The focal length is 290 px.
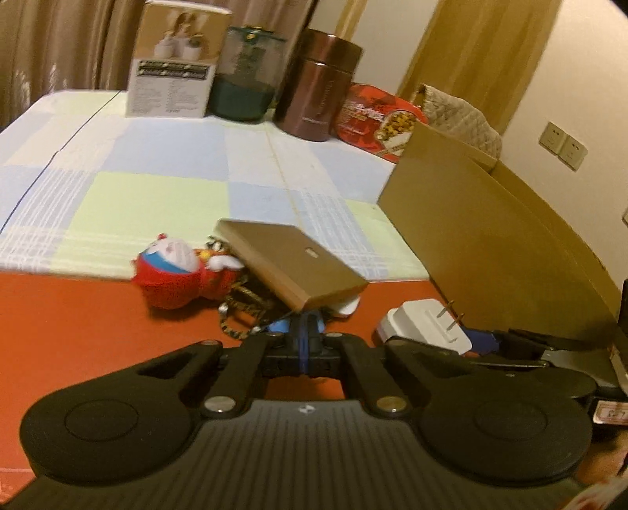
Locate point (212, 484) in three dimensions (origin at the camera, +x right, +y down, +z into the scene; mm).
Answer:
(-16, 40, 36)

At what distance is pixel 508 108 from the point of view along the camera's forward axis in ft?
2.38

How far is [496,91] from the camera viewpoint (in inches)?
26.17

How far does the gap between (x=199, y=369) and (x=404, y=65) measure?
75.1cm

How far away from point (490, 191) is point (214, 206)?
0.862 ft

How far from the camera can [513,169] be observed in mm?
784

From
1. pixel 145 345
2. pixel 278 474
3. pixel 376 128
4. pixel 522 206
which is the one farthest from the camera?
pixel 376 128

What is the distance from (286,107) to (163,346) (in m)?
0.44

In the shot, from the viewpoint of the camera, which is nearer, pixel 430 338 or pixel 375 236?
pixel 430 338

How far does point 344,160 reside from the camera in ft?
1.56

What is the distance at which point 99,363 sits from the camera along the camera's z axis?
128 mm

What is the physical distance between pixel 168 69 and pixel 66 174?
0.22 meters

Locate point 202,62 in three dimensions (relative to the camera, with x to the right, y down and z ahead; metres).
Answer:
(-0.154, -0.278, 0.351)

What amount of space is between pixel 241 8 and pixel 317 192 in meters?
1.15

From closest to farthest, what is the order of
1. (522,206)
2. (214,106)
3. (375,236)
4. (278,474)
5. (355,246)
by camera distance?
(278,474) → (522,206) → (355,246) → (375,236) → (214,106)

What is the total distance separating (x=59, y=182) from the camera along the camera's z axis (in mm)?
210

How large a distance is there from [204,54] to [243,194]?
24.9 cm

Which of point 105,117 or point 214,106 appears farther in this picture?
point 214,106

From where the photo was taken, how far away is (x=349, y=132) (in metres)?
0.54

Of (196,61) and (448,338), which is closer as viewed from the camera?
(448,338)

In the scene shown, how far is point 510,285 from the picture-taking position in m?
0.21

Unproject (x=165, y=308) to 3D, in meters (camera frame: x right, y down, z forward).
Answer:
(-0.088, 0.037, 0.166)

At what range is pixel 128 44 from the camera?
82.6 centimetres
